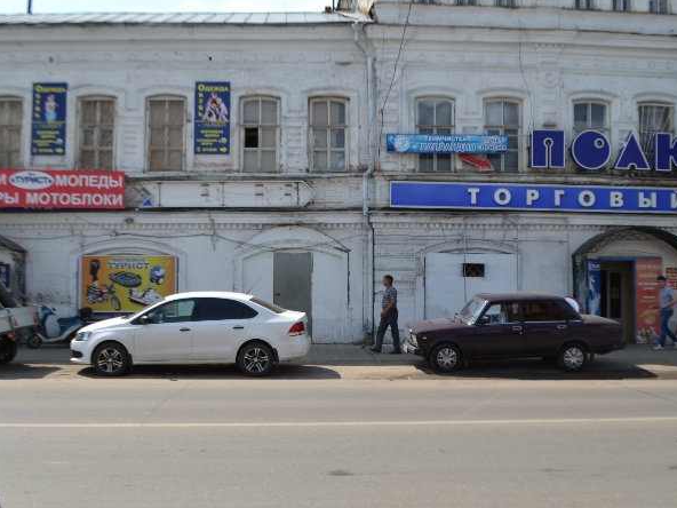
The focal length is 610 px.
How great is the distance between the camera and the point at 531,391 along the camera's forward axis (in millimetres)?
10136

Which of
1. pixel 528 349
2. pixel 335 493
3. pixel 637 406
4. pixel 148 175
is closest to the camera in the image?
pixel 335 493

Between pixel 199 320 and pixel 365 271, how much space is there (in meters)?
5.63

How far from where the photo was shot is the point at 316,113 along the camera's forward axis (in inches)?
645

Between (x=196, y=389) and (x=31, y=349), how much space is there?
6950 millimetres

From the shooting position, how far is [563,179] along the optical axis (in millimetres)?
16326

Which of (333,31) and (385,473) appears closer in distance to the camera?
(385,473)

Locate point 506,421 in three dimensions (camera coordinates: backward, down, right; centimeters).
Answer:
(-778, 208, 208)

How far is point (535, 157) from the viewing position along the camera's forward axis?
16.3 m

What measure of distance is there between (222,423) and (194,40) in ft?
38.9

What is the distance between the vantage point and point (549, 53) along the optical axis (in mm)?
16521

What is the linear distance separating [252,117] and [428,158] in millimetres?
4807

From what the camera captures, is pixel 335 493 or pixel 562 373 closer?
pixel 335 493

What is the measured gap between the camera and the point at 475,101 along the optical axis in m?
16.5

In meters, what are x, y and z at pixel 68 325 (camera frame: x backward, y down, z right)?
(-14.78, 1.75, -6.64)

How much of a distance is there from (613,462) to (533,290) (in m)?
10.5

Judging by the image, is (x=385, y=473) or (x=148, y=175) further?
(x=148, y=175)

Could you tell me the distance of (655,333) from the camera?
1607 cm

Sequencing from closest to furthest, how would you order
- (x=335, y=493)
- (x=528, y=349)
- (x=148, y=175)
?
(x=335, y=493)
(x=528, y=349)
(x=148, y=175)

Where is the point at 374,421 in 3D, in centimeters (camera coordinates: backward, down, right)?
(-766, 207, 44)

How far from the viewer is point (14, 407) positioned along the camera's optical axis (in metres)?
8.26

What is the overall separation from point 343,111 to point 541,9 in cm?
591

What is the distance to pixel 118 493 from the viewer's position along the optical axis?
501 cm
